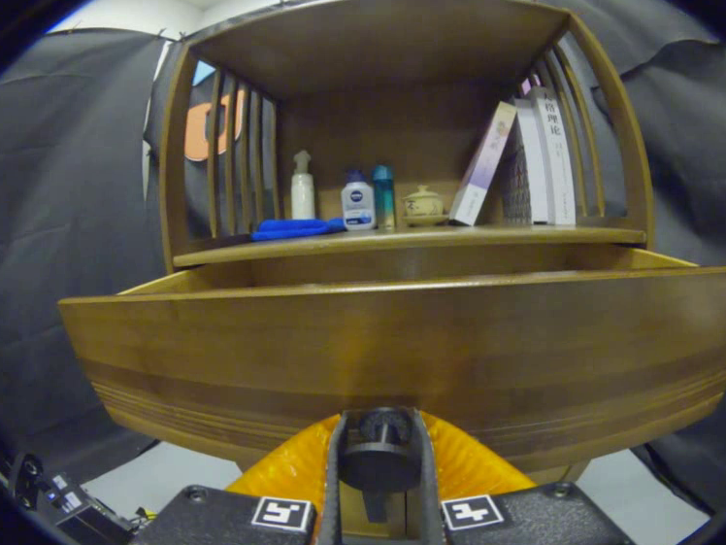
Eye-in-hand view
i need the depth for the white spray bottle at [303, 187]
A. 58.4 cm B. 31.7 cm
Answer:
A. 58.4 cm
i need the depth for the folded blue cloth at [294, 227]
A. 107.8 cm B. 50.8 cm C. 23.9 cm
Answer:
B. 50.8 cm
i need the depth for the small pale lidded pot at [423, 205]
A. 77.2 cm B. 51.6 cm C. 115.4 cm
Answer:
B. 51.6 cm
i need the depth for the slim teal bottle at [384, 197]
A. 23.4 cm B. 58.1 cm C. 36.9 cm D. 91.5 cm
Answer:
B. 58.1 cm
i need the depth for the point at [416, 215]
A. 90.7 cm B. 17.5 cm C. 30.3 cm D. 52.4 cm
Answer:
D. 52.4 cm
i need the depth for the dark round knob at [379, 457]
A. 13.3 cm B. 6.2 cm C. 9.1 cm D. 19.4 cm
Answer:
C. 9.1 cm
